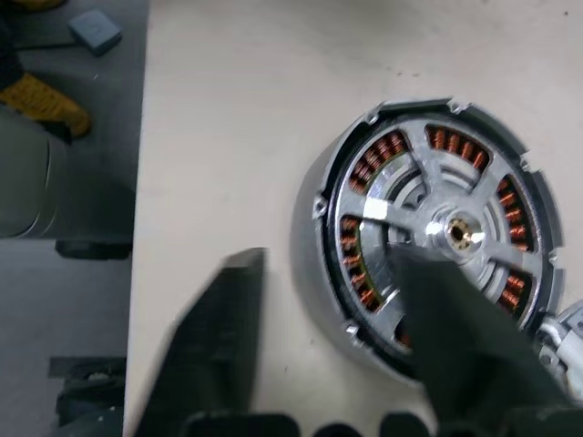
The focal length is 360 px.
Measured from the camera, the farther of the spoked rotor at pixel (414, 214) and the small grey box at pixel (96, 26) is the small grey box.
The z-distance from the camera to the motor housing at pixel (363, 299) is 10.5 cm.
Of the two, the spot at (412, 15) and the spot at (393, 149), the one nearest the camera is the spot at (393, 149).
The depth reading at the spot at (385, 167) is 11.5 cm.
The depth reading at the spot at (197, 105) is 12.0 cm.
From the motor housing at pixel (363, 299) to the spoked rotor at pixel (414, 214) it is 3.1 cm.
